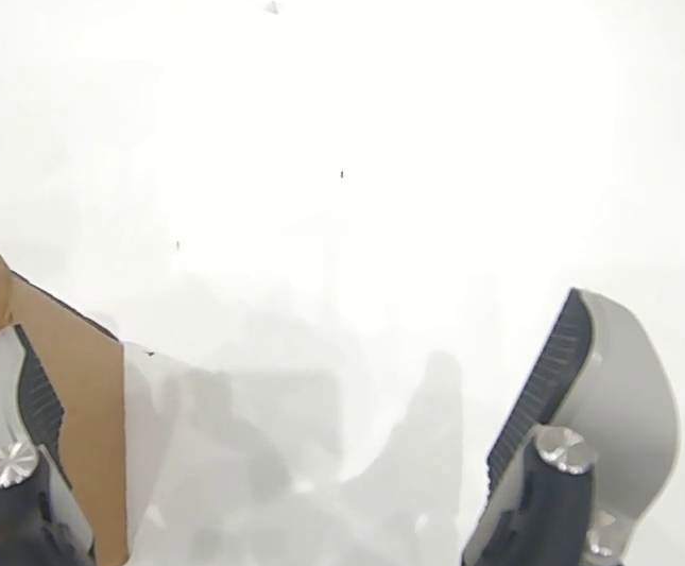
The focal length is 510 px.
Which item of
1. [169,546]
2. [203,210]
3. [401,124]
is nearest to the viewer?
[169,546]

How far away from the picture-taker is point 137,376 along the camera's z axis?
0.190 metres

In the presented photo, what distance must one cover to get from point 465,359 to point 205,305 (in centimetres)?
10.3

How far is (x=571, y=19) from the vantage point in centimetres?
27.0

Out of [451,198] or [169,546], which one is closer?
[169,546]

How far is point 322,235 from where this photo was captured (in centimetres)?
21.8

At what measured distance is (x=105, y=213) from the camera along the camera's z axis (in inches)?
8.46

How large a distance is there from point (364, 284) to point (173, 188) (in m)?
0.095

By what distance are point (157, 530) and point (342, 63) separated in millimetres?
222

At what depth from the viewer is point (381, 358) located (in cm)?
20.0

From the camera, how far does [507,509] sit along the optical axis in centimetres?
7.9

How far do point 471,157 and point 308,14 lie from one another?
0.373 feet

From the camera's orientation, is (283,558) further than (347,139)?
No

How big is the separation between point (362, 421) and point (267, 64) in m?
0.175

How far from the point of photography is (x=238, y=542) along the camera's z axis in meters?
0.172

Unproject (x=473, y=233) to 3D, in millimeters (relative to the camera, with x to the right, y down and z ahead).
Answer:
(56, -21, 223)

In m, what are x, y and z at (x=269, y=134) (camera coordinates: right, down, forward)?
(-0.031, -0.069, 0.235)

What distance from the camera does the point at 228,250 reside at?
21.2cm

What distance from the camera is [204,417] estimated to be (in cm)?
18.6

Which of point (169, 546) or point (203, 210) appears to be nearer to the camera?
point (169, 546)

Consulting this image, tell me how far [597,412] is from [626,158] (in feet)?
0.643

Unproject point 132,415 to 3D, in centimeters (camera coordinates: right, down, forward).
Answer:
(-7.7, 5.1, 18.4)

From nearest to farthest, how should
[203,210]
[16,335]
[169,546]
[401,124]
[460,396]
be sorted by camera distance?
[16,335]
[169,546]
[460,396]
[203,210]
[401,124]
